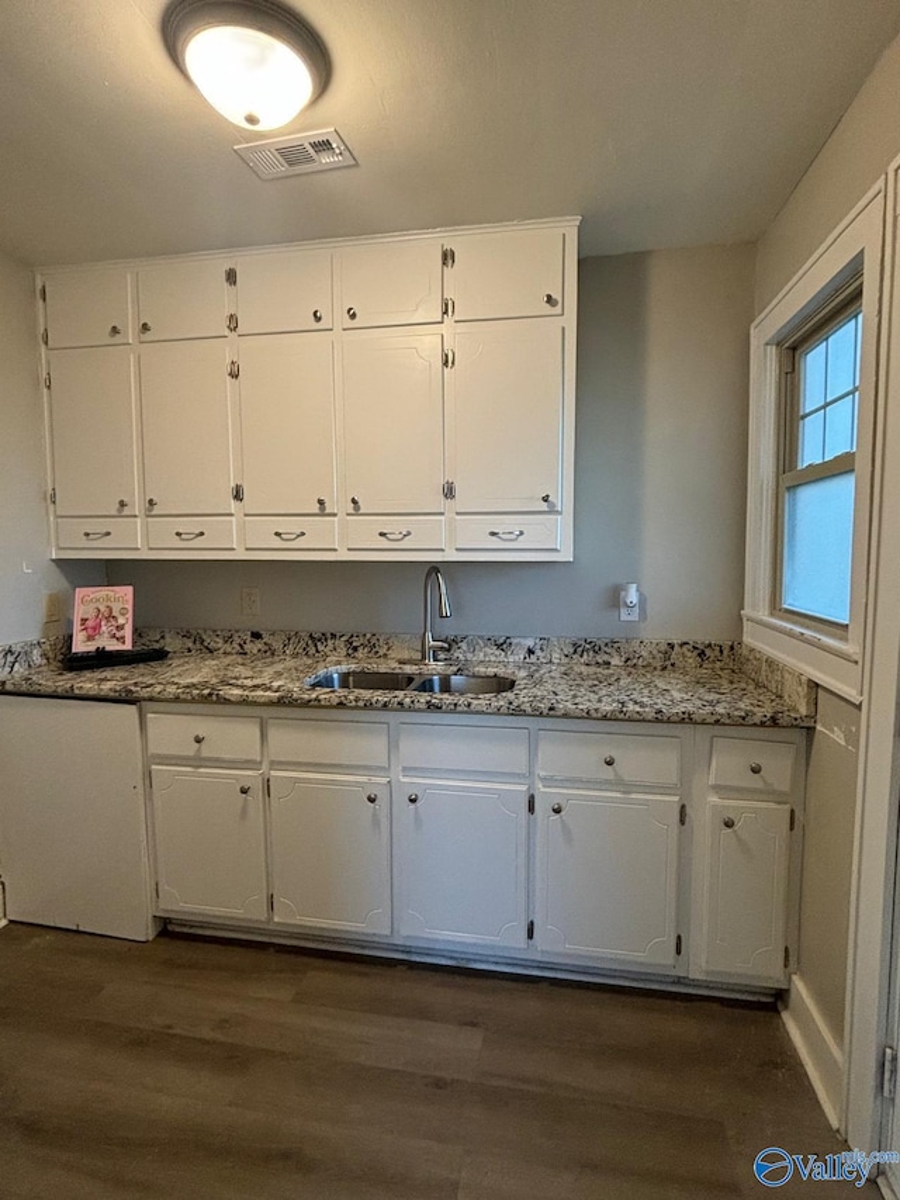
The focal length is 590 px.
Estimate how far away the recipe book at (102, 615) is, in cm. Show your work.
Endpoints: (102, 586), (102, 650)
True size ≈ 26.2 cm
Size in pixels = 650 − 586 = 64 px
Depth = focal length × true size ÷ size in pixels = 590 × 26.2 ÷ 64 = 241.5 cm
